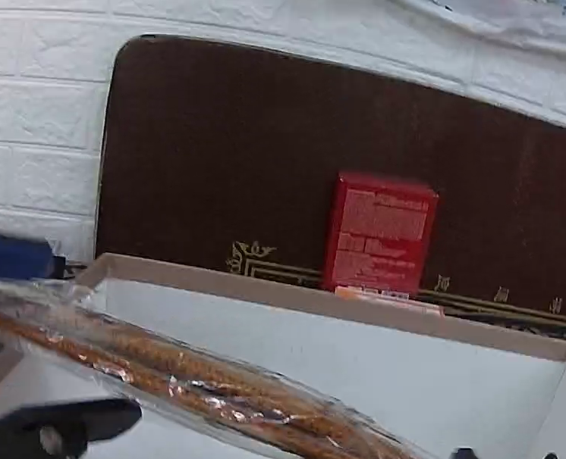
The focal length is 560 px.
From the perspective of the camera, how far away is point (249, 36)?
53.5cm

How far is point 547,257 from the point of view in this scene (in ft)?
1.855

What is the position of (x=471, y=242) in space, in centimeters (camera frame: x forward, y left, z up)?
(56.5, -19.5, -1.1)

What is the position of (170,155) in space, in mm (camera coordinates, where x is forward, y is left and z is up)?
(553, 113, 75)

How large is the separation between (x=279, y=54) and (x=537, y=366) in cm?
37.0

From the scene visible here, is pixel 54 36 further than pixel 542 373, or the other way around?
pixel 54 36

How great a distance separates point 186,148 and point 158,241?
0.324ft

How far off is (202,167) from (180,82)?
0.088 m

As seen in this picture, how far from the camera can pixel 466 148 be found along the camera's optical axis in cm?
53.9

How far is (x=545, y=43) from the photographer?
20.03 inches

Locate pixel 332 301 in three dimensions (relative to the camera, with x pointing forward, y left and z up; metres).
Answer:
(0.304, -0.027, -0.039)

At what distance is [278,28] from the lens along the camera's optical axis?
1.746 ft

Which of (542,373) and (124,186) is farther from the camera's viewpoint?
(124,186)

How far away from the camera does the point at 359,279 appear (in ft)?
1.769

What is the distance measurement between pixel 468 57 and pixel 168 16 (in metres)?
0.300

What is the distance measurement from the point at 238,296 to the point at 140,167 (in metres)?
0.294

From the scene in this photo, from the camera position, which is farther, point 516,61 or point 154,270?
point 516,61

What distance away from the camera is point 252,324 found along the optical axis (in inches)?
12.23

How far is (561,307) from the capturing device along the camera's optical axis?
58.0 cm

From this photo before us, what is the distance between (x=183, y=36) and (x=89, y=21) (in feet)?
0.343

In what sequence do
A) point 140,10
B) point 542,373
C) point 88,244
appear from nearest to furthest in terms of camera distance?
point 542,373
point 140,10
point 88,244

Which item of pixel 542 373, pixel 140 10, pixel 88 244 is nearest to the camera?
pixel 542 373

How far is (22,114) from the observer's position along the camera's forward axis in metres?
0.555
